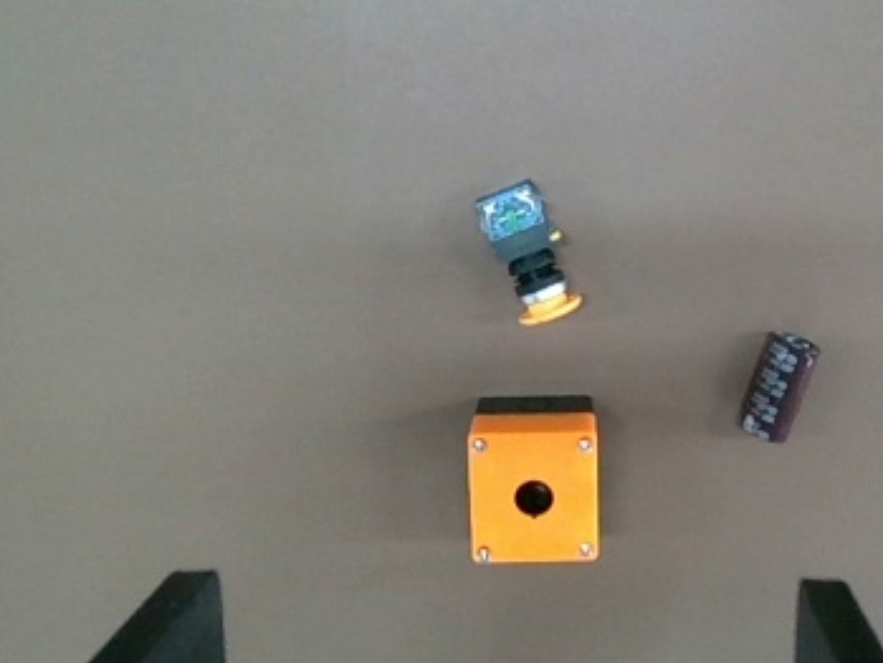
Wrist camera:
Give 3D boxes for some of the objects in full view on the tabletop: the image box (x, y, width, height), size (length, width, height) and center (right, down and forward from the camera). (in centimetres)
orange box: [466, 395, 134, 169], [8.2, 7.2, 5.9], [5.6, 8.2, 58.4] cm
black cylindrical capacitor: [739, 332, 81, 111], [6.3, 3.0, 2.5], [20.0, 3.2, 57.0] cm

